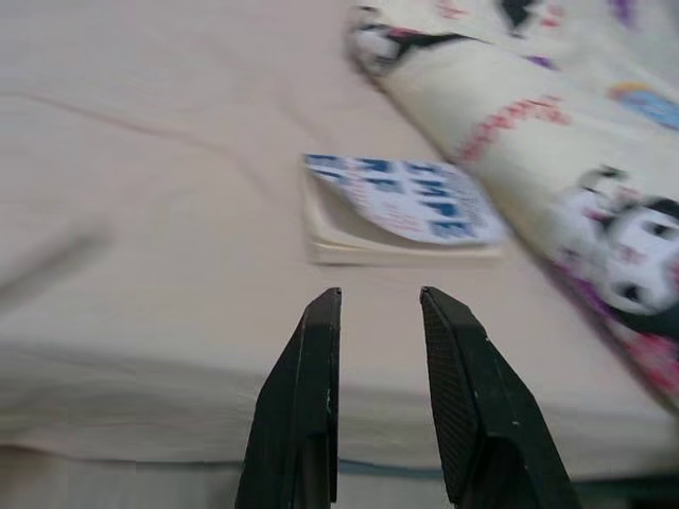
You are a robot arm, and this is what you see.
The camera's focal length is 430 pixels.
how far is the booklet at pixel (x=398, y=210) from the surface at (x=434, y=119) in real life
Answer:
155 mm
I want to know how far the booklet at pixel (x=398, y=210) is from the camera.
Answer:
452 mm
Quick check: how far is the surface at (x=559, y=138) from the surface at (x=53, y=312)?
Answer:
505 mm
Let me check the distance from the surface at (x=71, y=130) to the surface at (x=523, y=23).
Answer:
695 mm
